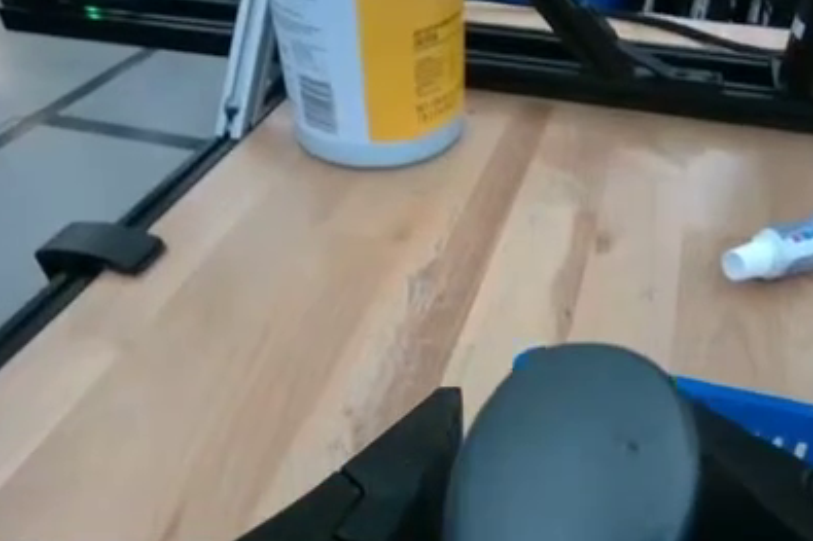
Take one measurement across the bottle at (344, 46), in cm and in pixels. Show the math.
True size ~ 10.0 cm
Edge pixels: (280, 46), (462, 46)
Size in pixels = 462 - 280 = 182 px
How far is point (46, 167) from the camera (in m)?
1.935
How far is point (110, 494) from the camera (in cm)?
23.8
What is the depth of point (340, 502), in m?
0.067
